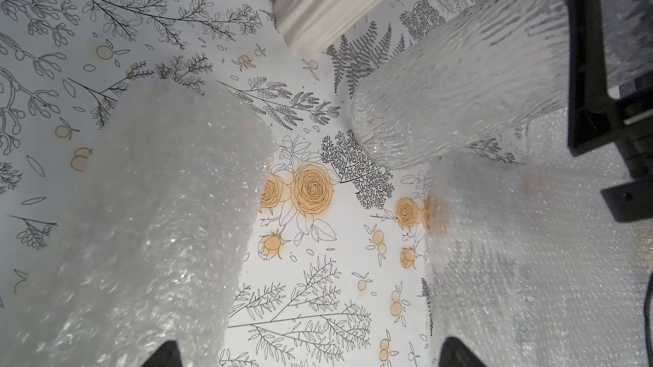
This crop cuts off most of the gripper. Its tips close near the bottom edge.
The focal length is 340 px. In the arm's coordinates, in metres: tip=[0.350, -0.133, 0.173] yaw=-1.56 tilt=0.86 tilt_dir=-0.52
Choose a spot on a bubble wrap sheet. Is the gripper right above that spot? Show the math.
Bubble wrap sheet: pixel (540, 268)
Going straight down, the gripper lands at: (217, 309)
Gap right in the image ≈ 0.402 m
Gap up in the image ≈ 0.005 m
Image right, in the arm's axes = (cos(yaw), sin(yaw)) = (cos(-1.56), sin(-1.56)) = (0.011, -1.000)
Image up, in the arm's axes = (-sin(yaw), cos(yaw)) = (1.000, 0.011)
Move = gap right × image right + gap up × image up = 0.402 × (0.011, -1.000) + 0.005 × (1.000, 0.011) = (0.009, -0.402) m
Target = tip + move = (0.350, -0.133) + (0.009, -0.402) = (0.359, -0.535) m
Length of the move = √(0.009² + (-0.402)²) = 0.402 m
Lined up (within 0.02 m)? 0.402 ≥ 0.02, so no
